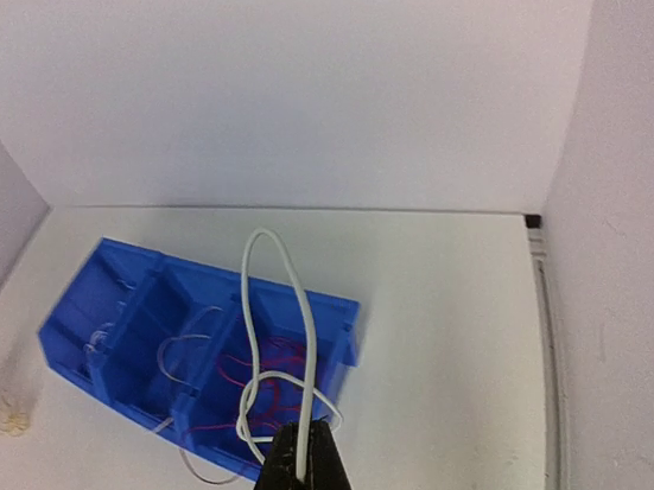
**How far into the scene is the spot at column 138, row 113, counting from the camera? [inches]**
25 inches

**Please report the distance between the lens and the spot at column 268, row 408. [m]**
0.52 meters

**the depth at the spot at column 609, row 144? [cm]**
40 centimeters

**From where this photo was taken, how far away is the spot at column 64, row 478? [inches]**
18 inches

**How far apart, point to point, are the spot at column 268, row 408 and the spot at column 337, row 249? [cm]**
29 centimeters

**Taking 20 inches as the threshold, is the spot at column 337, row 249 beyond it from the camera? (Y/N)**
Y

